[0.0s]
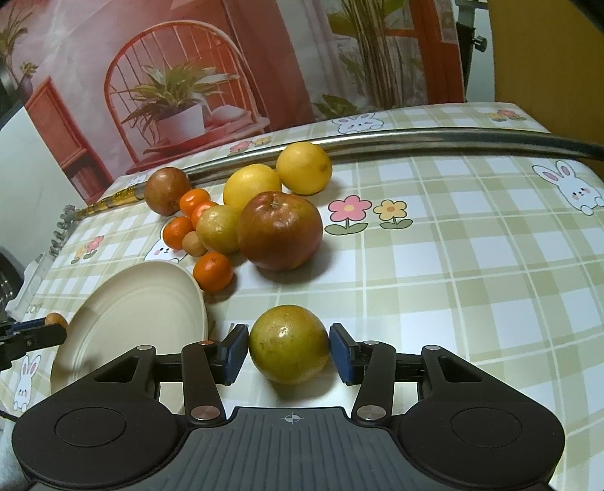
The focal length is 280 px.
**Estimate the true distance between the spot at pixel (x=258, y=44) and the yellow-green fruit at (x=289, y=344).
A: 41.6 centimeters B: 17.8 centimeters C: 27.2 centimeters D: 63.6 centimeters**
D

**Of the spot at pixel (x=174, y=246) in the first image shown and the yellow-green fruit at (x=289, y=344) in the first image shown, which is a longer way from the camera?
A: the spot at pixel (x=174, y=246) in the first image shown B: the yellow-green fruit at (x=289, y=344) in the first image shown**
A

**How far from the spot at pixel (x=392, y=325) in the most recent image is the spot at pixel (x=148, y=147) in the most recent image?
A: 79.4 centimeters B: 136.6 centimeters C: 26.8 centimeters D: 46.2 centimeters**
A

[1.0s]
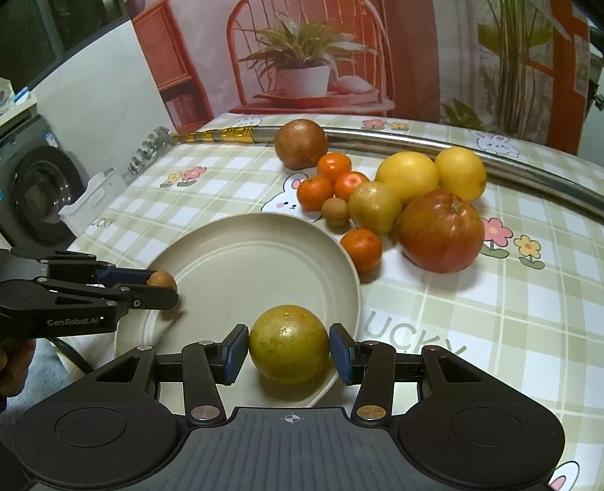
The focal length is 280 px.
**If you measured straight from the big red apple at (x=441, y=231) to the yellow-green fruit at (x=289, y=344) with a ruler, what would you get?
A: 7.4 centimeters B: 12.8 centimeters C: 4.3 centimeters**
B

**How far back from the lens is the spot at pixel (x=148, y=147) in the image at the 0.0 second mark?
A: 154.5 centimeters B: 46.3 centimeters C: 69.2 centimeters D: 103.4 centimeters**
C

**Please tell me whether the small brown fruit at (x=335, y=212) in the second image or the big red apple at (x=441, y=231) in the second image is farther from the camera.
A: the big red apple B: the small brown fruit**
B

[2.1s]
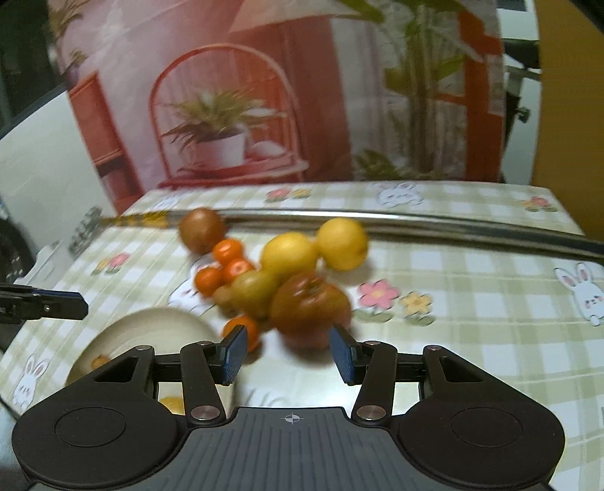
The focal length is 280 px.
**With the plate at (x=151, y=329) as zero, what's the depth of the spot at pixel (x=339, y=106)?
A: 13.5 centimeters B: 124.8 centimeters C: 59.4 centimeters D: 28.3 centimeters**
D

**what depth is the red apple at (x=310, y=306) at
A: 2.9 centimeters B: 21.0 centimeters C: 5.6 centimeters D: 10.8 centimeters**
B

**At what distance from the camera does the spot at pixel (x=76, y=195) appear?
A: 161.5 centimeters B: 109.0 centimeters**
B

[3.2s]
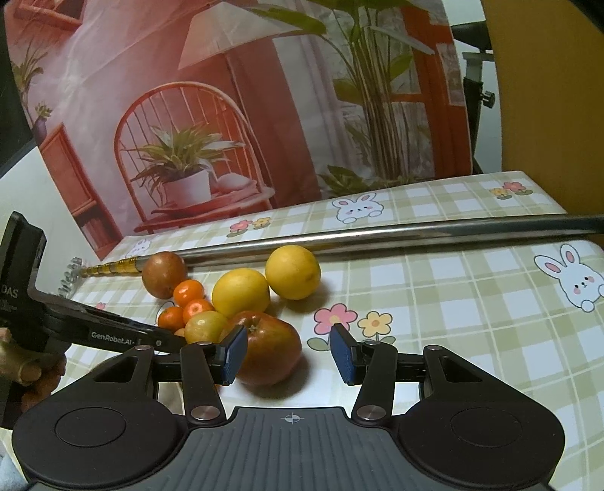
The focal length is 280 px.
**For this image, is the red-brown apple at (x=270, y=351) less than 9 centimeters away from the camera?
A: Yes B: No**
B

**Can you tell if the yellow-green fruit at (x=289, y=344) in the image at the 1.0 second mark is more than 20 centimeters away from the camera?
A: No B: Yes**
A

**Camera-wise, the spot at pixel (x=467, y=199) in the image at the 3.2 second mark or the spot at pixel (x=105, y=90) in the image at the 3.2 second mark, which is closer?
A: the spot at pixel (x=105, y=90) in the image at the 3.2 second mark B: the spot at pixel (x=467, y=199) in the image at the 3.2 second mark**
B

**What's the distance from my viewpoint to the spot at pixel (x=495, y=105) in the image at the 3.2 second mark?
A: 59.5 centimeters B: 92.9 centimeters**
A

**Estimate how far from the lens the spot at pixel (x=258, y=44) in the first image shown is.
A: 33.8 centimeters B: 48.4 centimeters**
B

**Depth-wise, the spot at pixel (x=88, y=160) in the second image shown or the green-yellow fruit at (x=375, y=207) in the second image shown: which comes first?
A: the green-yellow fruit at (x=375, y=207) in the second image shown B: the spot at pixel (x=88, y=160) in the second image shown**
A

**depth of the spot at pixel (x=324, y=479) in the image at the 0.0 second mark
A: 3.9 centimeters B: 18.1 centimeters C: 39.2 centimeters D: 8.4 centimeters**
A

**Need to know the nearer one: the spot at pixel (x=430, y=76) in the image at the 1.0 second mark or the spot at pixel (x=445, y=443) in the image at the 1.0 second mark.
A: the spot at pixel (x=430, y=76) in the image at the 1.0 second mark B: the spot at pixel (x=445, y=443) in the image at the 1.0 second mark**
B

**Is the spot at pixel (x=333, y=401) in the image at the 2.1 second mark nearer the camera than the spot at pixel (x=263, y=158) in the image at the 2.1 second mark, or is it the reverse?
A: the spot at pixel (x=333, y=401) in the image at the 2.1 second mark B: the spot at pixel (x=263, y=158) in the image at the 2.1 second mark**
A

